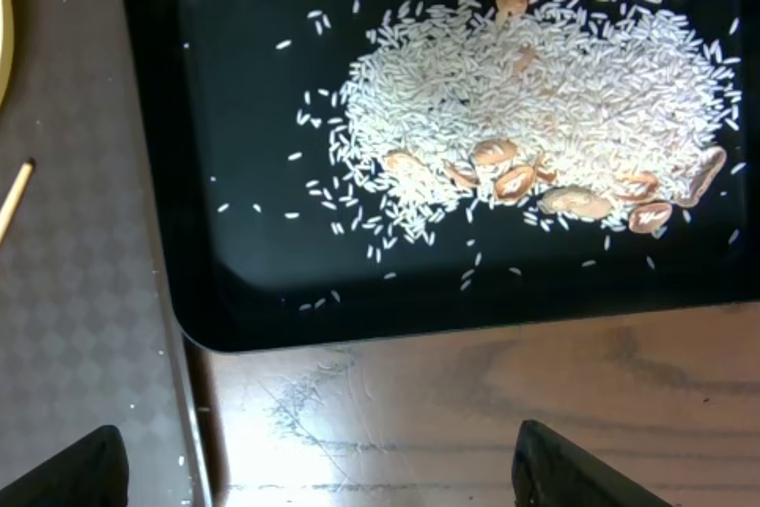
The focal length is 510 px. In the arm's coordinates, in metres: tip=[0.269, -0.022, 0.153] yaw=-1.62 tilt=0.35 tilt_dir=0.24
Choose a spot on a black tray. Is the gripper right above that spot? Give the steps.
Black tray: at (257, 265)
Going straight down, the gripper lands at: (343, 329)
Error right in the image ≈ -0.044 m
Error up in the image ≈ 0.028 m
Image right, in the arm's axes = (cos(yaw), sin(yaw)) = (cos(-1.62), sin(-1.62)) = (-0.049, -0.999)
Image up, in the arm's axes = (-sin(yaw), cos(yaw)) = (0.999, -0.049)
Move = error right · image right + error up · image up = -0.044 · (-0.049, -0.999) + 0.028 · (0.999, -0.049) = (0.030, 0.043) m
Target = tip + move = (0.269, -0.022) + (0.030, 0.043) = (0.299, 0.021) m
Length of the move = √(0.030² + 0.043²) = 0.052 m
Lined up (within 0.02 m)? 0.052 ≥ 0.02, so no
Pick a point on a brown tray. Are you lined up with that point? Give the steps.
Brown tray: at (68, 362)
Going straight down, the gripper lands at: (343, 329)
Error right in the image ≈ -0.149 m
Error up in the image ≈ -0.027 m
Image right, in the arm's axes = (cos(yaw), sin(yaw)) = (cos(-1.62), sin(-1.62)) = (-0.049, -0.999)
Image up, in the arm's axes = (-sin(yaw), cos(yaw)) = (0.999, -0.049)
Move = error right · image right + error up · image up = -0.149 · (-0.049, -0.999) + (-0.027) · (0.999, -0.049) = (-0.020, 0.150) m
Target = tip + move = (0.269, -0.022) + (-0.020, 0.150) = (0.249, 0.128) m
Length of the move = √((-0.020)² + 0.150²) = 0.151 m
Lined up (within 0.02 m)? 0.151 ≥ 0.02, so no
